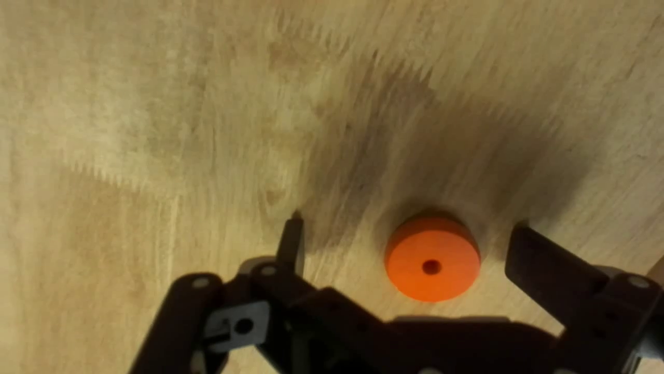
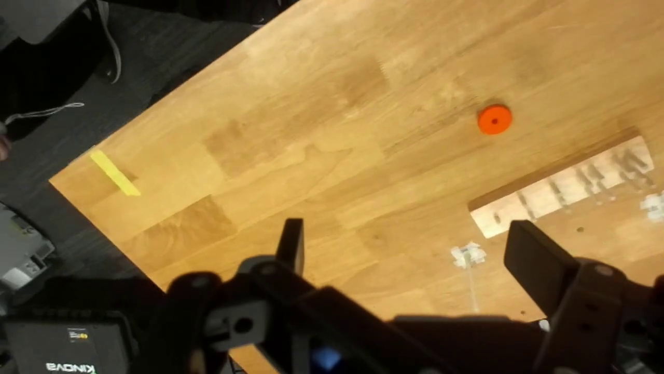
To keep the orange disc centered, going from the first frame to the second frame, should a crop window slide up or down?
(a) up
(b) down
(a)
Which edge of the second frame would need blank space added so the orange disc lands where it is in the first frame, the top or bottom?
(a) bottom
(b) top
(b)
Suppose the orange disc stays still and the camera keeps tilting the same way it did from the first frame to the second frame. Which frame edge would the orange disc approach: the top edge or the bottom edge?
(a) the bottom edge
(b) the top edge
(b)
